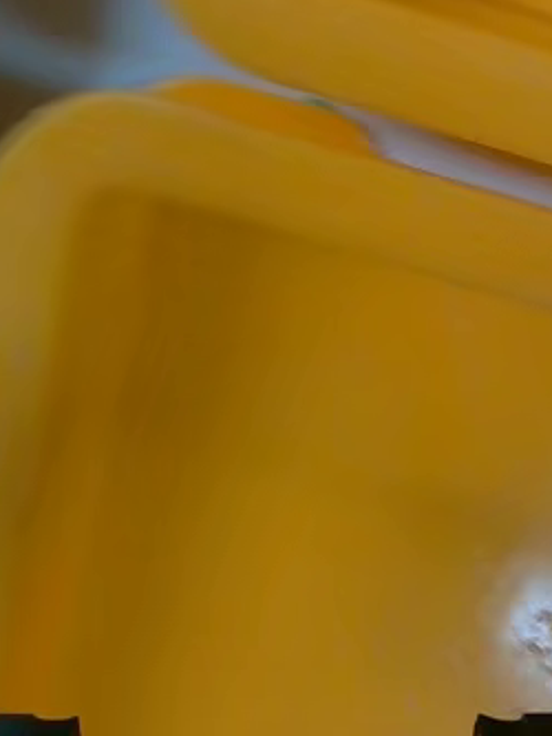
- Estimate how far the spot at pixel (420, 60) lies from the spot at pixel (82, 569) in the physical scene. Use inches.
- approximately 6.9 in
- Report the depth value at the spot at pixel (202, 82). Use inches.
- approximately 7.3 in
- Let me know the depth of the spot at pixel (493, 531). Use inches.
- approximately 9.0 in
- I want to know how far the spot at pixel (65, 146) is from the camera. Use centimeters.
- approximately 12.8 cm
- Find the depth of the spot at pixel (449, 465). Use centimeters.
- approximately 22.1 cm
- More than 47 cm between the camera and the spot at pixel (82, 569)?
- no
